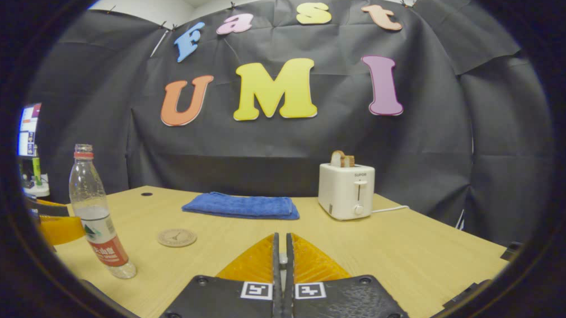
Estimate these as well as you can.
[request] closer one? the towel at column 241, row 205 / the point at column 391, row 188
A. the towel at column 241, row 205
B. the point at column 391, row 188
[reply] A
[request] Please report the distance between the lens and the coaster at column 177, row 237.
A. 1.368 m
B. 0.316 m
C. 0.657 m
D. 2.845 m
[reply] B
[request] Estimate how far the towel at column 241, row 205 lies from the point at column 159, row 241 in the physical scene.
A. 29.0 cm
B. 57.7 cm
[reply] A
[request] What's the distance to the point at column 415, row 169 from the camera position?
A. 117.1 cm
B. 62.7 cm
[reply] B
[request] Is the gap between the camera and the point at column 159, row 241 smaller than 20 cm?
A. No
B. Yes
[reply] A
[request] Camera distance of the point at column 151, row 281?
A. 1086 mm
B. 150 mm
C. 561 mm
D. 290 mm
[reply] B
